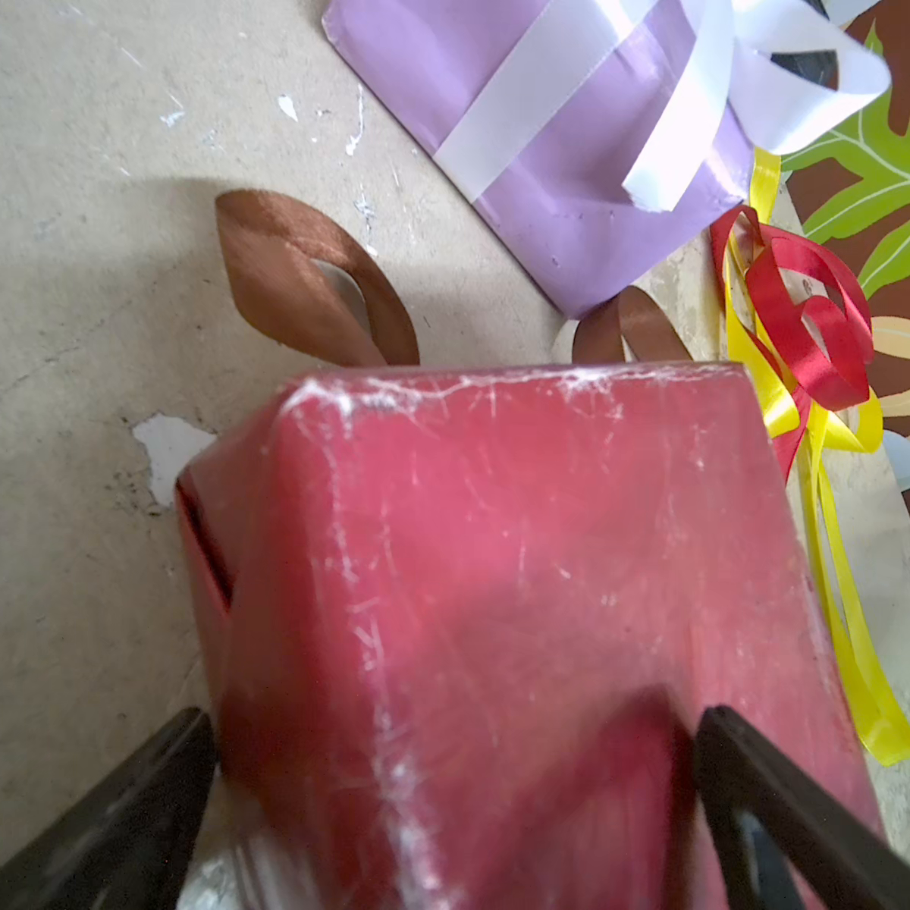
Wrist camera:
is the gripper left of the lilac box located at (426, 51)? no
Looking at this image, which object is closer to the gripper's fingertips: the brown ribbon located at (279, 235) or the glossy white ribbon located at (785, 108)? brown ribbon
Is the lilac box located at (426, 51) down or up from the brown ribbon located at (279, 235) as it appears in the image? up
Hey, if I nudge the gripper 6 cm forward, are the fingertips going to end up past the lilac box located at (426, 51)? no
